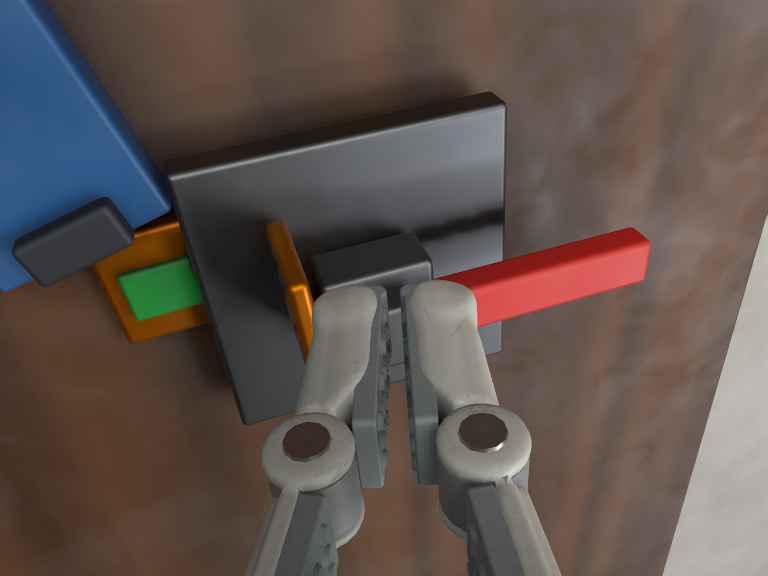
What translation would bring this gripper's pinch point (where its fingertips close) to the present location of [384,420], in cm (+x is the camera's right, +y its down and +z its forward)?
(-0.2, 0.9, -1.2)

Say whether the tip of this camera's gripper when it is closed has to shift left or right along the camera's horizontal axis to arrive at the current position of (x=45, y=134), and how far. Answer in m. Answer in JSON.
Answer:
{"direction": "left", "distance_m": 0.084}

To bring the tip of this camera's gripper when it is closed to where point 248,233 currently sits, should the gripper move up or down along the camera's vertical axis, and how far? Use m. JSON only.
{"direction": "up", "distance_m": 0.027}

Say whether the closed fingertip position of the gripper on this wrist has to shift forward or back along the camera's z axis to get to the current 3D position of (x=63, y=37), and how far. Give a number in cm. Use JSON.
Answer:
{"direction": "forward", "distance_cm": 4.3}

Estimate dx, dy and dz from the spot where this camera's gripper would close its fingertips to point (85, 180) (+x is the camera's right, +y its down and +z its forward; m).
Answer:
(-0.079, -0.039, 0.056)

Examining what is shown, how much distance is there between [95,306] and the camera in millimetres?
217

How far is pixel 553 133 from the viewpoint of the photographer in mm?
232

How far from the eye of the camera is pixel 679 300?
0.991 ft

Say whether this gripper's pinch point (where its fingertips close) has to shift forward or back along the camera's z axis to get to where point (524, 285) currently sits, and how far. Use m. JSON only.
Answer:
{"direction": "forward", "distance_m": 0.085}

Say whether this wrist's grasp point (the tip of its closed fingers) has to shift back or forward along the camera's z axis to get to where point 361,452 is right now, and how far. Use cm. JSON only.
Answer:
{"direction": "back", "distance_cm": 1.9}

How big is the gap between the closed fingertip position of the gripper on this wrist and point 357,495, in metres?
0.029

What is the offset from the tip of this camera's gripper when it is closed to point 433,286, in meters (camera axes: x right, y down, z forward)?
(0.007, -0.012, 0.001)

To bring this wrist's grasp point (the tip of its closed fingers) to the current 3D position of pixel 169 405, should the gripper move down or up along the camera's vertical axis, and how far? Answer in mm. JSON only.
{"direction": "down", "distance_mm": 31}

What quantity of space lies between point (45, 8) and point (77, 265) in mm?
63

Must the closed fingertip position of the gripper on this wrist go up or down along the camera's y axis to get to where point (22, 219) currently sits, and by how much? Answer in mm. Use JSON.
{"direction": "up", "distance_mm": 29}

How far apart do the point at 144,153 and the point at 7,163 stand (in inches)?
1.32

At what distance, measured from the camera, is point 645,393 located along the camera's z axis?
1.096 ft

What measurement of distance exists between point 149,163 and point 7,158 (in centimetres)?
3.4

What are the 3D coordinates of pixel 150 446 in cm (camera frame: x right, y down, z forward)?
(-8.8, 6.0, 25.7)

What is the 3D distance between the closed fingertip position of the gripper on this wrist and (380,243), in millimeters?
90
